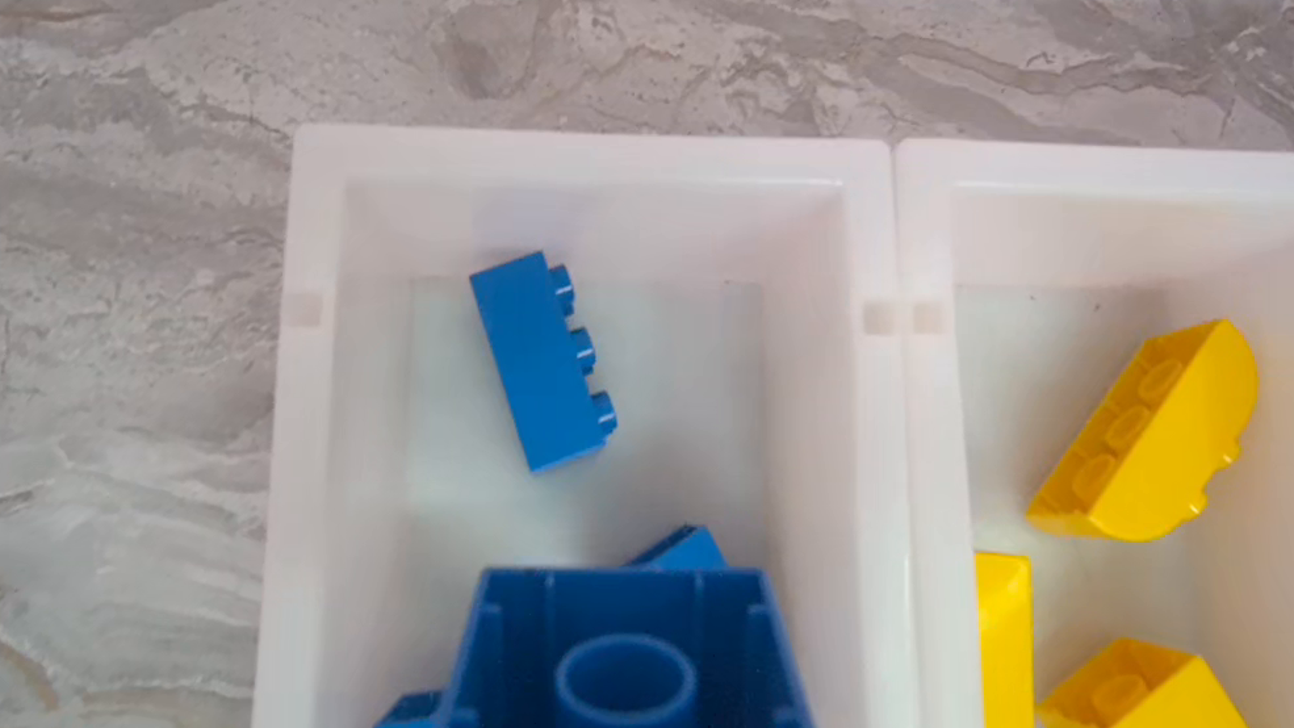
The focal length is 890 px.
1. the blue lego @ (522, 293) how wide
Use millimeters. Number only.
24
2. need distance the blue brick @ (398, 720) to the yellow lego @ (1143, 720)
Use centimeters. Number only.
17.2
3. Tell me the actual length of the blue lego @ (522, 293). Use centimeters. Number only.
4.8
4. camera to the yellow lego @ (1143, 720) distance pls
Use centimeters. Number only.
20.9
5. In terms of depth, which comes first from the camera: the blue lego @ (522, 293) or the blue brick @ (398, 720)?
blue brick
